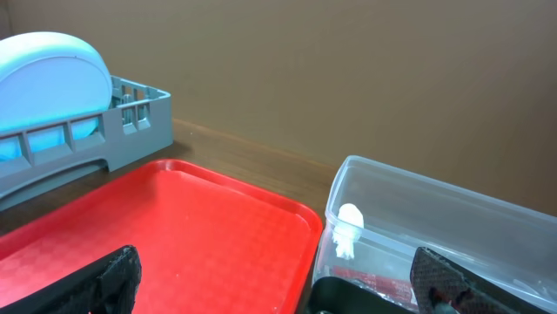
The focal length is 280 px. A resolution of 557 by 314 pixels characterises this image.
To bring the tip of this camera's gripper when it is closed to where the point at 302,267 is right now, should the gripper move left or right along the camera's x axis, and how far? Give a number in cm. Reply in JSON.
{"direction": "right", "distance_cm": 3.2}

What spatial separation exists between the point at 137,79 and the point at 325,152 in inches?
19.98

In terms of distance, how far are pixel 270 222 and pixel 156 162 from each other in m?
0.220

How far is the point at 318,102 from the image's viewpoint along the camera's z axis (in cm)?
58.9

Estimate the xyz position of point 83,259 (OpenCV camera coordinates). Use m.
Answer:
(-0.203, 0.109, 0.296)

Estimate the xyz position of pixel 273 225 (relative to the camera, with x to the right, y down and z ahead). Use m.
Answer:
(-0.003, 0.098, 0.401)

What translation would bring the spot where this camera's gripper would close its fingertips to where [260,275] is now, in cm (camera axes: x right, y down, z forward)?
(-1.7, 10.0, 22.5)

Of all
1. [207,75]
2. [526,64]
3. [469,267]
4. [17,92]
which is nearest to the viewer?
[17,92]

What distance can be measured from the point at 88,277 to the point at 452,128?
598mm

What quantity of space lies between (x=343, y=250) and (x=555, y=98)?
472mm

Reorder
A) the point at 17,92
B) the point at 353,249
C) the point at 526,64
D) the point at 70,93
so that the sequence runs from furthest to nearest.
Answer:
the point at 526,64 → the point at 70,93 → the point at 17,92 → the point at 353,249

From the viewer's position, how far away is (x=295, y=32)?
553 mm

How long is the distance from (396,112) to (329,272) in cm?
36.8

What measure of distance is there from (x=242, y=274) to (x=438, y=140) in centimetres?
44.7

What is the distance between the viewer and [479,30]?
46.0 cm

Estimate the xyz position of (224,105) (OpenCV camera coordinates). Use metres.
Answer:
(-0.121, -0.118, 0.663)

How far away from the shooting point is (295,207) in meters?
0.434

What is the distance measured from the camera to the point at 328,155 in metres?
0.624

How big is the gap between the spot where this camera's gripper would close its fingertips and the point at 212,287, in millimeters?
233

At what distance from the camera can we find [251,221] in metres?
0.400

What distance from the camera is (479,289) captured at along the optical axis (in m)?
0.065

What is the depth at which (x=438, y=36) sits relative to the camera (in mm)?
481

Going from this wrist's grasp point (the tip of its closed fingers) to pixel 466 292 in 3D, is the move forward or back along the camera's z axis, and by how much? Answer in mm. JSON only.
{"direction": "back", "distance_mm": 27}

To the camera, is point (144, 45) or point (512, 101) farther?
point (144, 45)

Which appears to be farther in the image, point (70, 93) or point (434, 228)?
point (434, 228)

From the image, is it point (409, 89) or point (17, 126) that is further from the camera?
point (409, 89)

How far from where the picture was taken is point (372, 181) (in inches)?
16.36
